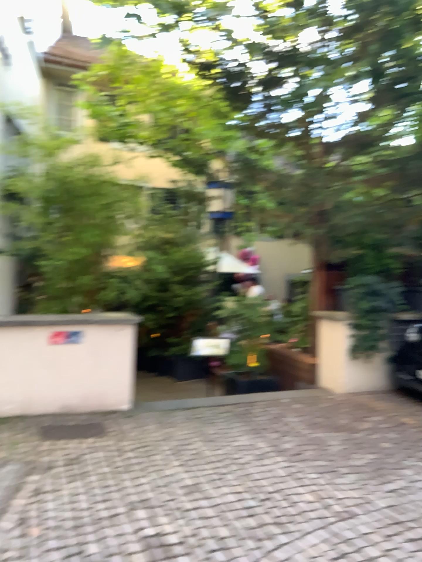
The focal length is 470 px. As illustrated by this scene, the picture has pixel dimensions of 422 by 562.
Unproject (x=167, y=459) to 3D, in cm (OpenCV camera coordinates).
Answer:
(-32, 136, 349)

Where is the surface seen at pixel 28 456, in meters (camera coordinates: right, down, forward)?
(-1.29, 1.29, 3.37)

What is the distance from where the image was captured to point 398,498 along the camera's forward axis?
313 cm

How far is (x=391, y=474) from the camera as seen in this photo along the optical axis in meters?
3.50

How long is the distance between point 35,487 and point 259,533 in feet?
4.56

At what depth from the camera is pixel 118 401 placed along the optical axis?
4.59 metres

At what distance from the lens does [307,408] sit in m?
4.90

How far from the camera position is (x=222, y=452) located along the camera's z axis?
3689mm

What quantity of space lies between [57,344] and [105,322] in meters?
0.48

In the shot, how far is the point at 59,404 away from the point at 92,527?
203cm

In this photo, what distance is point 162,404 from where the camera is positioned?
4770 mm

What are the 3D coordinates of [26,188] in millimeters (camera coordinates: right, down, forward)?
(-1823, -855, 4699)

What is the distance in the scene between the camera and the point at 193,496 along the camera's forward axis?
9.72ft

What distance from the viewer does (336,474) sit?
344 centimetres

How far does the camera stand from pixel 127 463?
3.38 m
